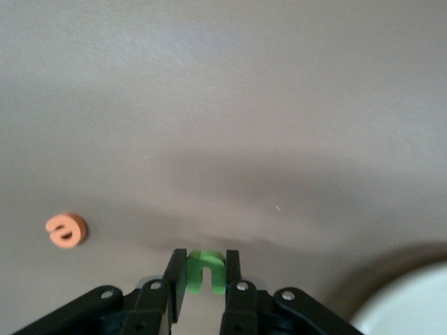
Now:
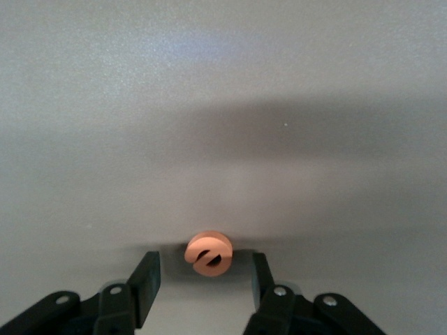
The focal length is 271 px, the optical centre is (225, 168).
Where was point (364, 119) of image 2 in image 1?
[197, 171]
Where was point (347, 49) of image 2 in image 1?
[197, 122]
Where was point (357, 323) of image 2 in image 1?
on the gripper
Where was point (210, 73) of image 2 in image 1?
[104, 104]
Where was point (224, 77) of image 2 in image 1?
[112, 110]
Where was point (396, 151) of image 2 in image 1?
[214, 200]
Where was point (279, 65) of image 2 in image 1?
[150, 116]
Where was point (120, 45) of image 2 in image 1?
[48, 63]
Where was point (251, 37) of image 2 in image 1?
[138, 91]
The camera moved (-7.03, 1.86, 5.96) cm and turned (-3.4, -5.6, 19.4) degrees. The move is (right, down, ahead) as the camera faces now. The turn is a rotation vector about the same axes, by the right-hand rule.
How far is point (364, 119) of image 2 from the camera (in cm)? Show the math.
Match in image 1: (197, 171)
Lens distortion: small
Without the rotation = (197, 171) rotated by (3.4, 5.6, -19.4) degrees = (223, 160)
Parallax in x = 223 - 364 = -141 px
Pixels from centre = 223 - 225 = -2 px
Depth = (focal length · move right - pixels from centre · move ahead) / parallax = (271 · (-7.03) - (-2) · 5.96) / (-141) = (-1905.13 - (-11.92)) / (-141) = -1893.21 / (-141) = 13.4 cm
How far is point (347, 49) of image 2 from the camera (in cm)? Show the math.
Match in image 1: (197, 122)
Lens distortion: small
Without the rotation = (197, 122) rotated by (3.4, 5.6, -19.4) degrees = (207, 114)
Parallax in x = 207 - 347 = -140 px
Pixels from centre = 207 - 225 = -18 px
Depth = (focal length · move right - pixels from centre · move ahead) / parallax = (271 · (-7.03) - (-18) · 5.96) / (-140) = (-1905.13 - (-107.28)) / (-140) = -1797.85 / (-140) = 12.8 cm
